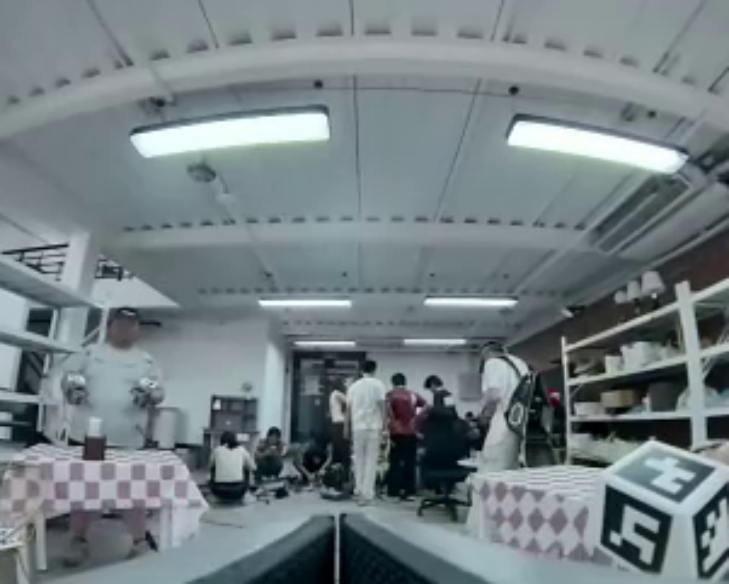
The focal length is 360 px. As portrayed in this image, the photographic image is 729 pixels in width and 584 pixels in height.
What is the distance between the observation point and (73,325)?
2.794 meters

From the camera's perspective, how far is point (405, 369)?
5688 millimetres

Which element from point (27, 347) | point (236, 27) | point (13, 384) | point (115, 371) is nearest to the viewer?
point (236, 27)

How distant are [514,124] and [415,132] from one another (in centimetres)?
78.4

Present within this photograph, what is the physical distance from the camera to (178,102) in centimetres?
210.8

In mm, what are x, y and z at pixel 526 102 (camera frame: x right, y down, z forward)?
(1040, -1218, 2163)

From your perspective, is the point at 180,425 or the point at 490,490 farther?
the point at 180,425

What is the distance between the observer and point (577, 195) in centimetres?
305.0

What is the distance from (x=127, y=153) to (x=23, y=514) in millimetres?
2586

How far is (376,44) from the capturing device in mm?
1736

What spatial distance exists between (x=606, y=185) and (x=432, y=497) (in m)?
3.660

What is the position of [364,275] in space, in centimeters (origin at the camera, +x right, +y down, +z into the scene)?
(0.3, -22.6, 484.1)

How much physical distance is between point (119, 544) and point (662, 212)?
498.1 centimetres

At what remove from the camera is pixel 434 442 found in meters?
3.899

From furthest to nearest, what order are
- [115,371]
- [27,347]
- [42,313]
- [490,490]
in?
[42,313] > [27,347] > [115,371] > [490,490]

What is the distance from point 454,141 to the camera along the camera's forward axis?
255.1 centimetres

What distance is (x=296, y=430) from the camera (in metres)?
5.370

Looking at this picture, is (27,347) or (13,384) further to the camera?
(13,384)

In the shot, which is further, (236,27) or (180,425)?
(180,425)

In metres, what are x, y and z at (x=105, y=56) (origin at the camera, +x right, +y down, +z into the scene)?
(-1.461, -1.420, 1.666)

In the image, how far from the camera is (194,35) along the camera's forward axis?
5.451 ft

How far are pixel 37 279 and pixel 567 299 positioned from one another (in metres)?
6.150

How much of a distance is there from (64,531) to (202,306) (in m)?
3.914
